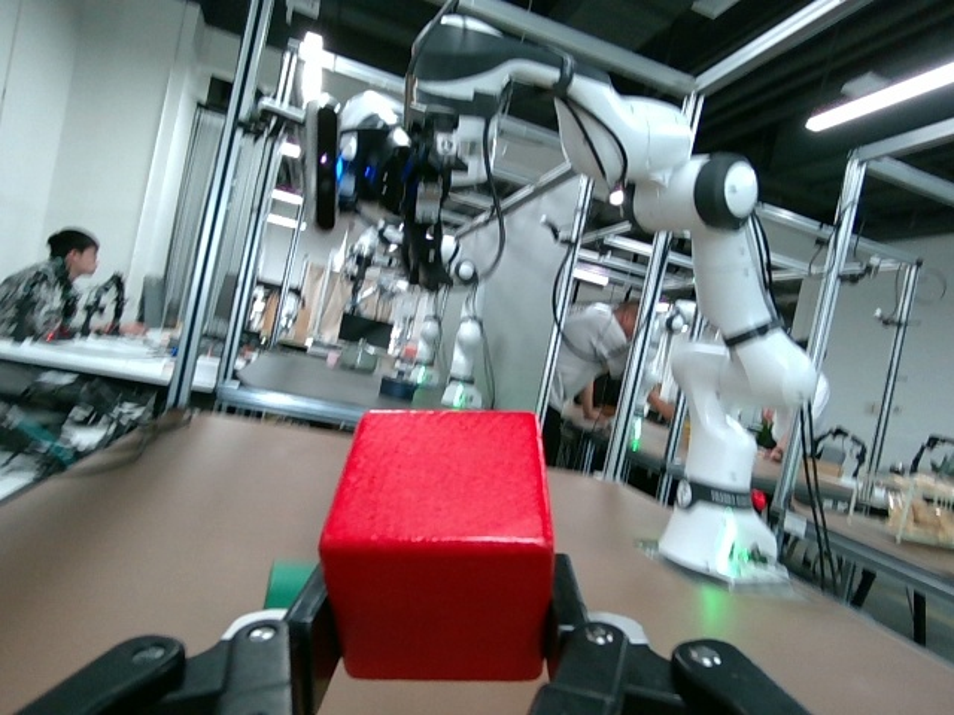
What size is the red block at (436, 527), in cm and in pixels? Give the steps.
Actual span ~ 6.4 cm
Endpoints: (436, 411), (436, 678)
Span in the image = 678 - 411 = 267 px
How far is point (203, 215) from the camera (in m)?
1.338
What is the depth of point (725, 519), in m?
0.955
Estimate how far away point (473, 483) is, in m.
0.134
